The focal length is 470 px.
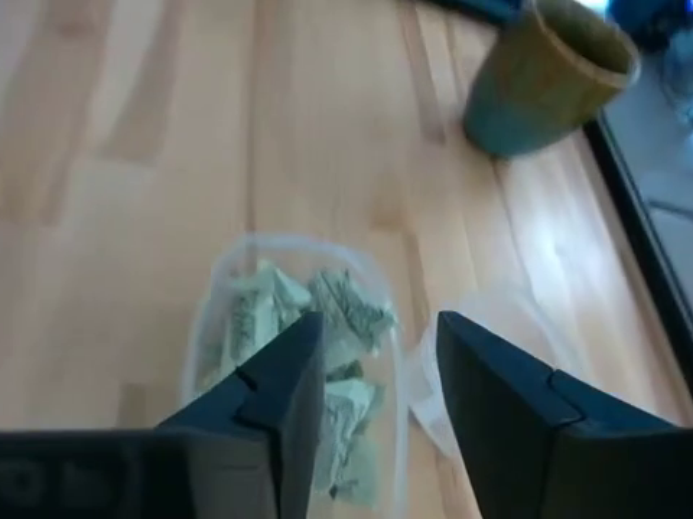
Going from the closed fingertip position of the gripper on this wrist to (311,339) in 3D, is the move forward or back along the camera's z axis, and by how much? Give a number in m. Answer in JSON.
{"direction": "back", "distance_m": 0.020}

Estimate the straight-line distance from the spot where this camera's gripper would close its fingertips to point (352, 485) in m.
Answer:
0.128

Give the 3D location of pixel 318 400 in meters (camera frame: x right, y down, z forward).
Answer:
(-0.006, 0.028, 0.094)

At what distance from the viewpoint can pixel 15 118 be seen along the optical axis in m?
0.261

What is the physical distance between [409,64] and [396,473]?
0.356m

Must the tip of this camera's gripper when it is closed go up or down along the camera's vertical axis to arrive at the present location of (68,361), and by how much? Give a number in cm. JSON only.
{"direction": "down", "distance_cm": 2.9}

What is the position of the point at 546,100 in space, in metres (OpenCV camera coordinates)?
(0.145, -0.116, 0.339)

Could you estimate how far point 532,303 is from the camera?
0.347 m

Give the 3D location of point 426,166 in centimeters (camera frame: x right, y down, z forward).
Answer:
(6.3, -7.4, 37.3)

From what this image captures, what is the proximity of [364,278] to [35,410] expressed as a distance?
0.162m

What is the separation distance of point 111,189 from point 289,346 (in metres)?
0.222

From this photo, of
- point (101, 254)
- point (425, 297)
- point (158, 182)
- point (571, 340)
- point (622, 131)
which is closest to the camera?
point (101, 254)

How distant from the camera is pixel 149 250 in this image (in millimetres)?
255

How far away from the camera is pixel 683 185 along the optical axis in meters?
2.413

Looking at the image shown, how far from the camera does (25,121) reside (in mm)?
263

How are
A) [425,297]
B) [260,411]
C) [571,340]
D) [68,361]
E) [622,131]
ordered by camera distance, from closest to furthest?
[260,411] < [68,361] < [425,297] < [571,340] < [622,131]

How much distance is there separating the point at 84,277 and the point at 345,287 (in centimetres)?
13.2

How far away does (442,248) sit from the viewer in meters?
0.338

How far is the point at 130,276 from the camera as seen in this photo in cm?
24.5

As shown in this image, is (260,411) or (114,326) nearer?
(260,411)

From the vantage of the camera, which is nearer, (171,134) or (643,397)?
(171,134)

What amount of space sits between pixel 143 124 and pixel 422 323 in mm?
214

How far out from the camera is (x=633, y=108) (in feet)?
8.511

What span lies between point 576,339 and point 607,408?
1.032ft

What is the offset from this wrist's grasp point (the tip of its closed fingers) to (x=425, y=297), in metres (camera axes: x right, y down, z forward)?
(0.041, 0.007, 0.203)

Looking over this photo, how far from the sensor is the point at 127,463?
3.4 centimetres

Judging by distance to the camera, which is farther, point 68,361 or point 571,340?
point 571,340
